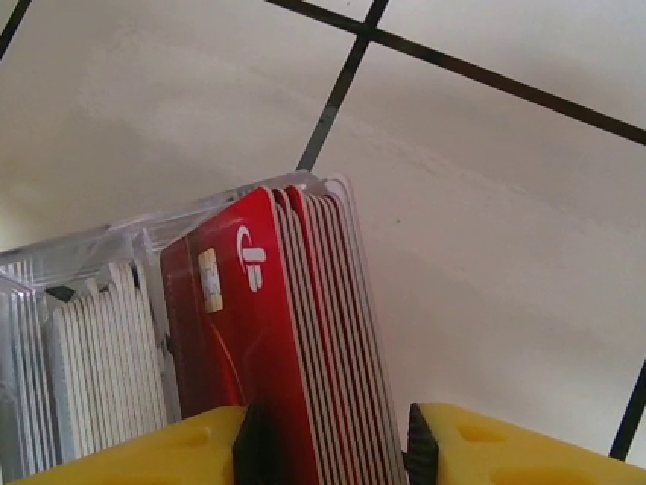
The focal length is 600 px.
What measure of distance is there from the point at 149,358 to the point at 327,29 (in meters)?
0.106

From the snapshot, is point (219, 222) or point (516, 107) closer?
point (219, 222)

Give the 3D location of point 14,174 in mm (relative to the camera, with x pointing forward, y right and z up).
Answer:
(170, -89, 20)

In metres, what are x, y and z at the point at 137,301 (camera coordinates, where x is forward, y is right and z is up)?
(0.102, -0.032, -0.010)

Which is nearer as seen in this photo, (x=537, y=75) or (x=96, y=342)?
(x=96, y=342)

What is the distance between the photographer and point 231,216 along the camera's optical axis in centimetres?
8.6

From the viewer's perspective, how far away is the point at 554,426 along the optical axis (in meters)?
0.149

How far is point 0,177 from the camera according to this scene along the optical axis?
171 millimetres

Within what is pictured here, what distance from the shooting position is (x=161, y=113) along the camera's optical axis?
6.61 inches

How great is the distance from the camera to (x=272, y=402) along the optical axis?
0.268 feet

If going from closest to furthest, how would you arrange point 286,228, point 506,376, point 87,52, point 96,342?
point 286,228 < point 96,342 < point 506,376 < point 87,52

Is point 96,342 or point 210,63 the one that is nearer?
point 96,342

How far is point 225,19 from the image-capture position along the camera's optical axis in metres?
0.169

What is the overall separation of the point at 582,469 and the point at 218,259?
0.180ft

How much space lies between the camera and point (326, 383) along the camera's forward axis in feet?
0.256

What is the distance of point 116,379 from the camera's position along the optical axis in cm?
10.0

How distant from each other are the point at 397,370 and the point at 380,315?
0.047 feet

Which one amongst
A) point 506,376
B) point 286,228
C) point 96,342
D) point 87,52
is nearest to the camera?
point 286,228

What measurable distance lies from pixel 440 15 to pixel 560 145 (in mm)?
48

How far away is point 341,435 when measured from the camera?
0.078 meters

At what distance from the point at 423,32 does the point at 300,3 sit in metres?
0.036

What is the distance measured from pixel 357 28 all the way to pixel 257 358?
0.112 metres

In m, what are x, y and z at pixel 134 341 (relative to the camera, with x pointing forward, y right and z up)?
(0.101, -0.032, -0.016)
